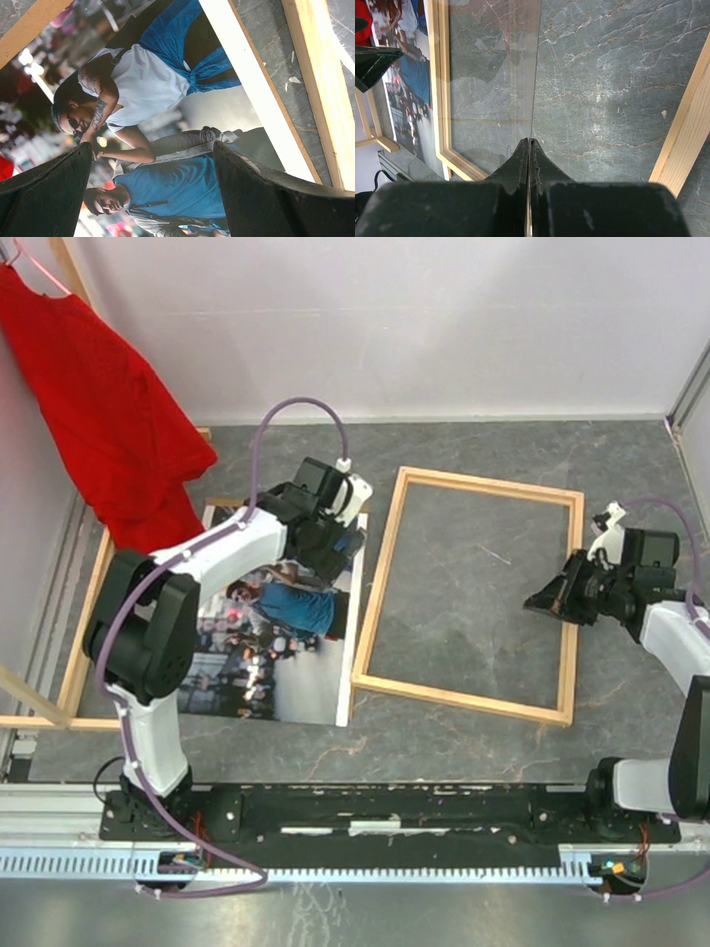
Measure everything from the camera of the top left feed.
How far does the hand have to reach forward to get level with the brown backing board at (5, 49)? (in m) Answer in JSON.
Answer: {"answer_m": 0.099}
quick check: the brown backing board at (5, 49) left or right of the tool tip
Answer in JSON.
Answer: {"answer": "left"}
